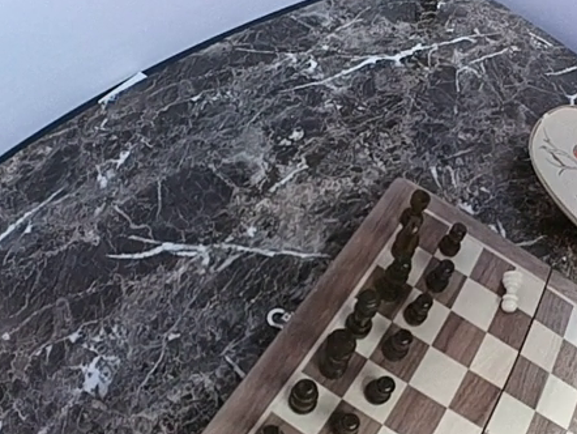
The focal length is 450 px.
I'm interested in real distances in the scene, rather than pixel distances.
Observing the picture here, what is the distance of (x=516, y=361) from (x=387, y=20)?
0.437 metres

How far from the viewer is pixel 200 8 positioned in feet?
1.556

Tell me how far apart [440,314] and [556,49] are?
0.485m

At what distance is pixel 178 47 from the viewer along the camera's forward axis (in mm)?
488

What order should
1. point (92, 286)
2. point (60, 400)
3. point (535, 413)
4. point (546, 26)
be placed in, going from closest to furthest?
1. point (535, 413)
2. point (60, 400)
3. point (92, 286)
4. point (546, 26)

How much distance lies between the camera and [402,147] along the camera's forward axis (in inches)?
15.76

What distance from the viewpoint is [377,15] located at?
20.92 inches

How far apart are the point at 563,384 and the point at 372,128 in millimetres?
276

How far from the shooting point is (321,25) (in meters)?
0.509

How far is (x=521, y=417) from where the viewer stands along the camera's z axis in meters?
0.242

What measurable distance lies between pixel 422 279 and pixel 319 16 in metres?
0.371

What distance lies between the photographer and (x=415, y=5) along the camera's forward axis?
55.5 centimetres

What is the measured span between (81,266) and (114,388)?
0.334 feet

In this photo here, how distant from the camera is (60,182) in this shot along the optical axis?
368 mm

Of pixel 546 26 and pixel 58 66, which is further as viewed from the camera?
pixel 546 26

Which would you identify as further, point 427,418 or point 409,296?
point 409,296

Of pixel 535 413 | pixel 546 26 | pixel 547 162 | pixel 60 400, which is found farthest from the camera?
pixel 546 26

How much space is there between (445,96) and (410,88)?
0.129ft

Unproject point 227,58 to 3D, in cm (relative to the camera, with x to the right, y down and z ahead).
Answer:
(-6.7, -17.2, 46.6)

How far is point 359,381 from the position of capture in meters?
0.258

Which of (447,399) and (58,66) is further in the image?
(58,66)

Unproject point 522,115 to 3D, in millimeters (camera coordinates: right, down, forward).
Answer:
(255, -115, 439)

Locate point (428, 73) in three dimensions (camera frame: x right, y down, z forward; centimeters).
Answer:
(15.4, -16.1, 46.7)
